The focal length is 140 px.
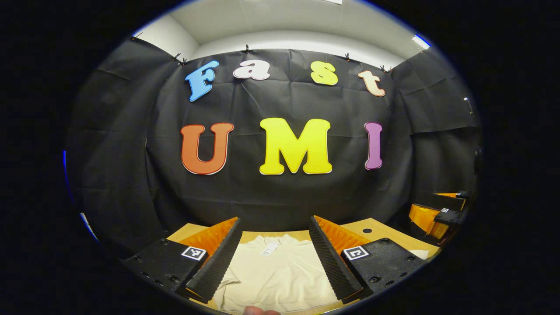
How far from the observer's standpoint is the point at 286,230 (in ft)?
2.00

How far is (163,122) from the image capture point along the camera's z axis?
0.56 meters

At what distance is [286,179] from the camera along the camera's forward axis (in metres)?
0.61

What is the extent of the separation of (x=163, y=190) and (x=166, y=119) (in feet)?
1.47

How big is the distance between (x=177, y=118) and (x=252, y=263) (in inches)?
33.82

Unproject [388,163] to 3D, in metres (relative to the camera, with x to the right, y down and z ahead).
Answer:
(0.616, 0.024, 0.620)

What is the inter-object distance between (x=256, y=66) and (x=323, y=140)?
640 mm

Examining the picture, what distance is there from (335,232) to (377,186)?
725 millimetres

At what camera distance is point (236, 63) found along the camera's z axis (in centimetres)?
64.7

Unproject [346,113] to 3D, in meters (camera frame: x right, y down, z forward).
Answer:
(0.344, -0.269, 0.630)

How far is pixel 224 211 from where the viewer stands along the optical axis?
595mm

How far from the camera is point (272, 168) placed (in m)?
0.61

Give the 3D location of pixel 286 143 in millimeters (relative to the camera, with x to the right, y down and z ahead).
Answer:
(31, -80, 612)

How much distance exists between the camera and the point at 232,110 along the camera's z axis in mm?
644

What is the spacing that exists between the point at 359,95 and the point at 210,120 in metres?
0.82

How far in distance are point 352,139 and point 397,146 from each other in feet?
1.05

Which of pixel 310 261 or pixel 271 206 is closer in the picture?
pixel 310 261

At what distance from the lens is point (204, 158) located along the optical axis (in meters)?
0.62

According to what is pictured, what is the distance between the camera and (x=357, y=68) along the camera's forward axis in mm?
638

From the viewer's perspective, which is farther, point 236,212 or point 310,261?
point 236,212

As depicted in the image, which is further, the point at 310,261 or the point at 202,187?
the point at 202,187
